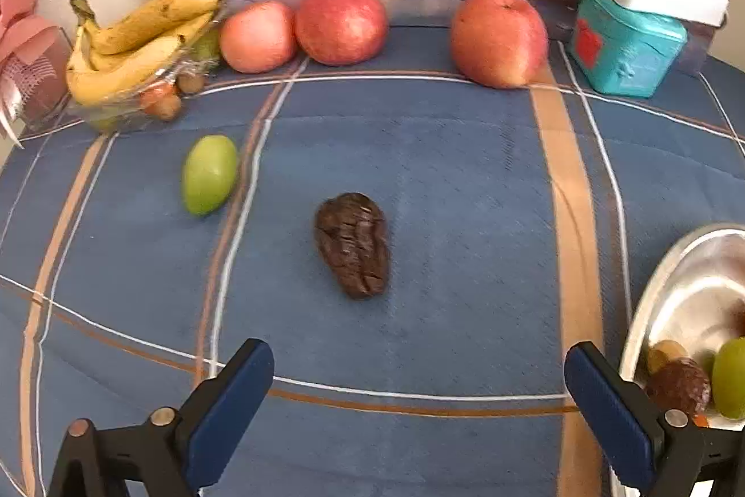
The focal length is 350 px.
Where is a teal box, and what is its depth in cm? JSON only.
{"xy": [625, 45], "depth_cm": 20.3}
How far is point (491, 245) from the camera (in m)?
0.189
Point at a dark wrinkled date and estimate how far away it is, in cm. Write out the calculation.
Position in the image: (353, 245)
Opposite edges: (340, 194), (368, 297)
Apparent span = sqrt((368 - 340)**2 + (297 - 194)**2) = 107 px
True span ~ 5.4 cm
Distance from the camera = focal length * true span / apparent span = 350 * 5.4 / 107 = 17.7 cm
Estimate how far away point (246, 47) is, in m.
0.238
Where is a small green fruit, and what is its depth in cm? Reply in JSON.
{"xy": [210, 175], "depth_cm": 19.0}
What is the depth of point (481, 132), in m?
0.223
